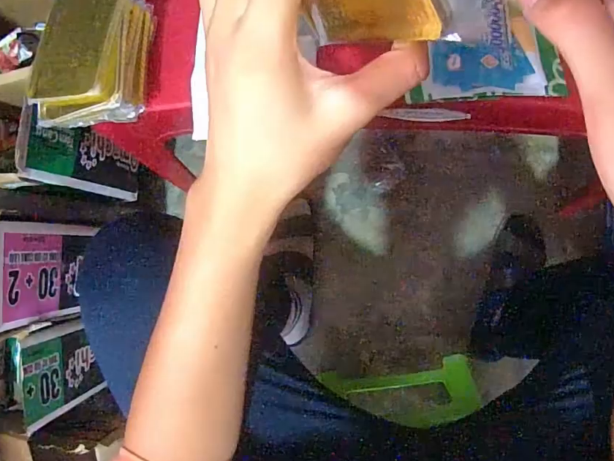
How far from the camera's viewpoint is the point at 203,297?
9.27 inches

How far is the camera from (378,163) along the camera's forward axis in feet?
2.593

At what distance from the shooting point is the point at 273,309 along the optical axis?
67.5 centimetres

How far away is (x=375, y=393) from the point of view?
61.1 centimetres

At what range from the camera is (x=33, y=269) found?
422mm
